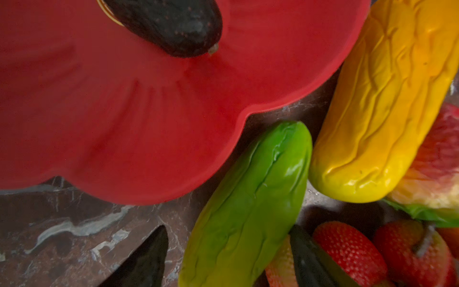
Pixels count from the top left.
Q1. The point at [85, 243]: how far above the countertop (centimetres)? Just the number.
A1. 0.0

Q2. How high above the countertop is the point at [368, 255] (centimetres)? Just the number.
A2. 2.9

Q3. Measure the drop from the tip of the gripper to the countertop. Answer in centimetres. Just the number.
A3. 3.2

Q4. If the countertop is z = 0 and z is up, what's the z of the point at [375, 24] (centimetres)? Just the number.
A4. 2.6

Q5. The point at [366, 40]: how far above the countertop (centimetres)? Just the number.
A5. 2.5

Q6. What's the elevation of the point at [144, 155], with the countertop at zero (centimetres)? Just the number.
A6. 3.9

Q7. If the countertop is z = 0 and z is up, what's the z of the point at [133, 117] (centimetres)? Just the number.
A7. 2.1

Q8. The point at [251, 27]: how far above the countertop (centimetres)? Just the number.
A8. 1.9

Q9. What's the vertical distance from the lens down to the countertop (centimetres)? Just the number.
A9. 12.1

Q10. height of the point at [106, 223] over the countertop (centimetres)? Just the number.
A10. 0.0

